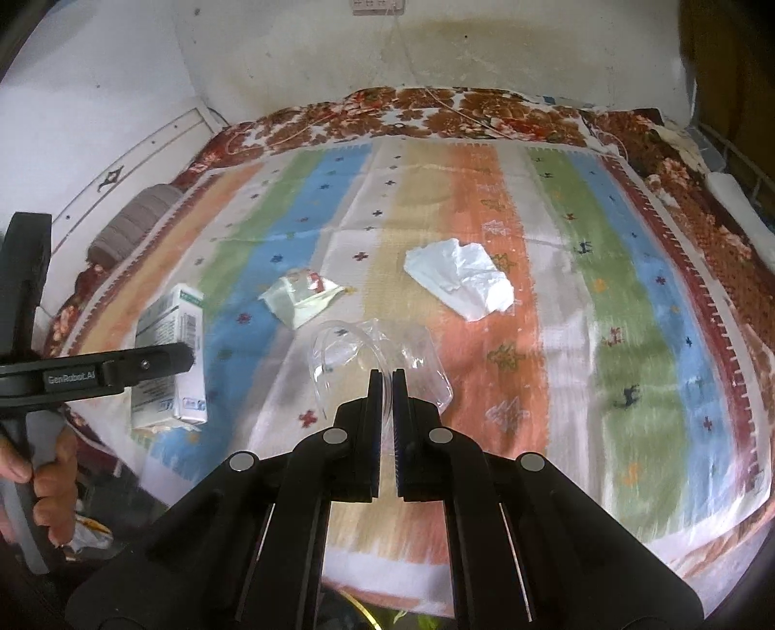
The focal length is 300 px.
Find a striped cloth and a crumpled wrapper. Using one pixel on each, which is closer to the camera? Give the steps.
Striped cloth: at (606, 339), depth: about 27.8 cm
Crumpled wrapper: at (297, 298), depth: about 34.3 cm
Compare the depths: 27.8 < 34.3
Closer: striped cloth
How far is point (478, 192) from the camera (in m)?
0.492
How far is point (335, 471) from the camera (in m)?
0.069
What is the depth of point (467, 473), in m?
0.061
